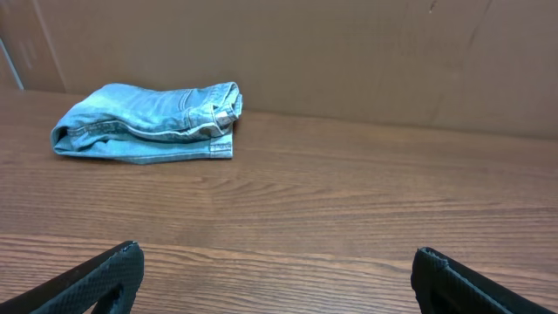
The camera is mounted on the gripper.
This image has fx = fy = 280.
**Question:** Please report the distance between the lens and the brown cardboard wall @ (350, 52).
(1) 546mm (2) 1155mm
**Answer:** 1

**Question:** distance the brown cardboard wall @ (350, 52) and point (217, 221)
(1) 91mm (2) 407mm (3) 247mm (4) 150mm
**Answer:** 2

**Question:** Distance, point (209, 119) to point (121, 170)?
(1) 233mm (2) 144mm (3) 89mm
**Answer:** 2

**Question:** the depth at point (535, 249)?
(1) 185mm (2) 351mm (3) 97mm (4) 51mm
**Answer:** 2

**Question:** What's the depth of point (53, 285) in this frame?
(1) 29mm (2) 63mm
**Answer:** 2

